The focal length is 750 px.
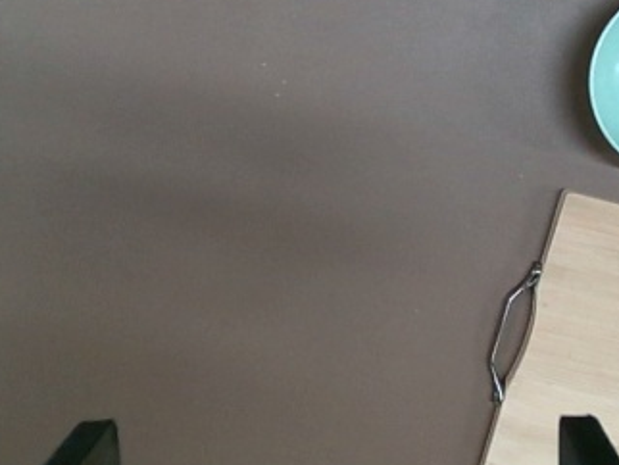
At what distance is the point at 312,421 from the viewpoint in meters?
0.612

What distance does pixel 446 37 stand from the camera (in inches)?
20.78

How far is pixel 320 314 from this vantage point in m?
0.590

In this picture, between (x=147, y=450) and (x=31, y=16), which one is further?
(x=147, y=450)

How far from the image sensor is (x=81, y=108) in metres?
0.578

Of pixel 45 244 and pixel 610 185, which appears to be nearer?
pixel 610 185

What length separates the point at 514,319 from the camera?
1.862ft

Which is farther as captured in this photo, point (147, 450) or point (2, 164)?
point (147, 450)

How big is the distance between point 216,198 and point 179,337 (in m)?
0.116

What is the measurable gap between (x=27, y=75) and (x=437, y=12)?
312 mm

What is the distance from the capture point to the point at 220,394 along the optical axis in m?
0.617

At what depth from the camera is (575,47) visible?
0.516m

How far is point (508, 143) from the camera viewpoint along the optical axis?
0.540 m

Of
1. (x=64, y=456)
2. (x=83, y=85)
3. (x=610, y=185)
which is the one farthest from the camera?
(x=83, y=85)

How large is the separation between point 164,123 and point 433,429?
31.7 centimetres

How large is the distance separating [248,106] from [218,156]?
45mm

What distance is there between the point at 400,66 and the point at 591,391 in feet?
0.943

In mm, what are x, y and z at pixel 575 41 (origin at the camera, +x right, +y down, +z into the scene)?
(194, -139, 516)

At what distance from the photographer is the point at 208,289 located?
0.598 metres

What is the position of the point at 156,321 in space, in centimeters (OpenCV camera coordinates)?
(-11.8, 6.9, 61.0)

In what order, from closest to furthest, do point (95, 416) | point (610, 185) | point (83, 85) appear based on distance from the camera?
point (610, 185) < point (83, 85) < point (95, 416)

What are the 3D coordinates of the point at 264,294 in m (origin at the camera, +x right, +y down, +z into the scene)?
(-0.034, 0.047, 0.592)

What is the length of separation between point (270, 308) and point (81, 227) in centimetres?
15.9
